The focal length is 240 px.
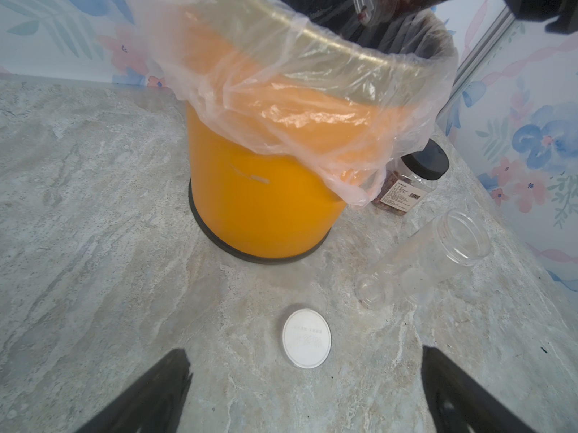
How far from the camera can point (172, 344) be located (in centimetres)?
26.7

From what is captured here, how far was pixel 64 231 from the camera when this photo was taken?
0.299m

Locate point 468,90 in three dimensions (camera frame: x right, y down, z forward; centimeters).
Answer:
(51.7, -33.9, 66.3)

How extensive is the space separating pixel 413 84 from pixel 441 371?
0.153m

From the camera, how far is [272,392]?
0.869 ft

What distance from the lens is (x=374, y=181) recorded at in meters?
0.239

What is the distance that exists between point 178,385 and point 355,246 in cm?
34.1

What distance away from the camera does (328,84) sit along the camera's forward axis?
136 mm

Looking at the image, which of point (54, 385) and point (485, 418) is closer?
point (485, 418)

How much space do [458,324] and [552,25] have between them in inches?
14.70

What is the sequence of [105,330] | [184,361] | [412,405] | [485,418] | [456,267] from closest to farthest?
[485,418] → [184,361] → [456,267] → [105,330] → [412,405]

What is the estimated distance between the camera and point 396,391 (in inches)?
11.64

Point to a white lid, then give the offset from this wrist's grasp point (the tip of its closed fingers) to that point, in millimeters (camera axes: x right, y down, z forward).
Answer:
[306,337], offset (15, 85, 194)

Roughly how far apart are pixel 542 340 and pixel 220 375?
54.5cm

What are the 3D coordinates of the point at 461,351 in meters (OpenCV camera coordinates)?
(0.263, 0.193, 0.346)

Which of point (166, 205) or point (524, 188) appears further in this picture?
point (524, 188)

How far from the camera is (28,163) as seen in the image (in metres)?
0.329

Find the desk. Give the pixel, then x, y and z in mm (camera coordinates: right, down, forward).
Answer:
(76, 224), at (-250, 9, 306)

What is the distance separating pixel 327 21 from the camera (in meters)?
0.291
